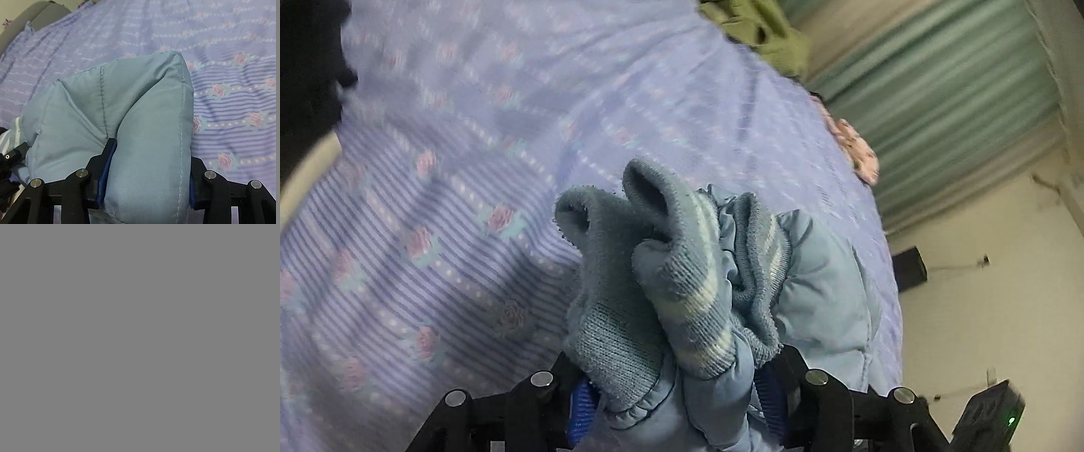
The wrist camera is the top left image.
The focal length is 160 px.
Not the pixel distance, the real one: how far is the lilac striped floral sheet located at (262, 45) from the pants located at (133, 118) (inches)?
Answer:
9.9 inches.
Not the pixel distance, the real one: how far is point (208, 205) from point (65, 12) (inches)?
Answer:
67.2 inches.
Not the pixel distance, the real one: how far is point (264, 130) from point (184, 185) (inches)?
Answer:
5.8 inches.
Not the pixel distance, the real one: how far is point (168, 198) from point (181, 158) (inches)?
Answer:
0.9 inches.
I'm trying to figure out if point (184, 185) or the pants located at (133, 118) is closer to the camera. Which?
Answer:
Point (184, 185).
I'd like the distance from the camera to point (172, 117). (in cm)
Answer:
10.7 centimetres.
